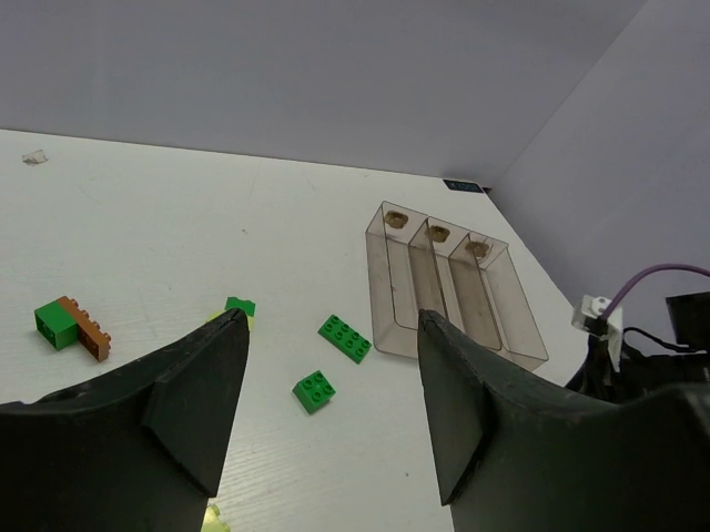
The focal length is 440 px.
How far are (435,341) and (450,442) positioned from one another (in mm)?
27

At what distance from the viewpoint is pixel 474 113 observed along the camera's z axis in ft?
2.682

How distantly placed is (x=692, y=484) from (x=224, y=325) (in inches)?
4.32

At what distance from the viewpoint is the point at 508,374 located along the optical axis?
0.291ft

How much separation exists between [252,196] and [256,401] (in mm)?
320

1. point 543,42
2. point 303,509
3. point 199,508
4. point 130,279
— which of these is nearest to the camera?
point 199,508

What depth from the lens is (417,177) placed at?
0.891 meters

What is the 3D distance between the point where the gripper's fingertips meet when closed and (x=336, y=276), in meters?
0.462

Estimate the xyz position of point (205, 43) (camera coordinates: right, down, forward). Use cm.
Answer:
(-17.9, -28.8, 54.9)

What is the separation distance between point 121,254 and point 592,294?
81.6cm

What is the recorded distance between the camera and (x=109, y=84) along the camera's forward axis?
1.787ft

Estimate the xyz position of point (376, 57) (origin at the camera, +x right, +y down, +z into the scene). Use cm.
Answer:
(4.5, -32.1, 65.2)

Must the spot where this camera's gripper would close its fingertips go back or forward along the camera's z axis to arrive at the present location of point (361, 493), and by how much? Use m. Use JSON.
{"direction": "forward", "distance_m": 0.279}

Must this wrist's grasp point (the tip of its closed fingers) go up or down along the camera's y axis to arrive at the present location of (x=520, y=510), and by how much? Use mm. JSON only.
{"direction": "down", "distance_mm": 20}

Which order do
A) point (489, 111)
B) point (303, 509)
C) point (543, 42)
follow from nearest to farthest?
point (303, 509)
point (543, 42)
point (489, 111)

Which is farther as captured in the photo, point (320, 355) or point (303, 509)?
point (320, 355)

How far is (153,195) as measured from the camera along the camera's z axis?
570 mm

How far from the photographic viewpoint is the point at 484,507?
78mm

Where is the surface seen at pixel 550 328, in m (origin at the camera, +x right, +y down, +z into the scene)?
(0.349, 0.100, 0.741)

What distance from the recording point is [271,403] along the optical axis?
1.479ft

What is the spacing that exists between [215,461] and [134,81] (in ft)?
1.894

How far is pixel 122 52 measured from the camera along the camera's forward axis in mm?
523

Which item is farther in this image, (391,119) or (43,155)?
(391,119)

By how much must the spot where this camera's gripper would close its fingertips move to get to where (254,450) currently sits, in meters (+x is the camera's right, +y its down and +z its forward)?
(-0.082, 0.156, 0.264)

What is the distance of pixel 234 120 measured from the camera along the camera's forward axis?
65.0 centimetres

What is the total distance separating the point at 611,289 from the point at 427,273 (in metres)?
0.386

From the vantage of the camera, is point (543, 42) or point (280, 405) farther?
point (543, 42)
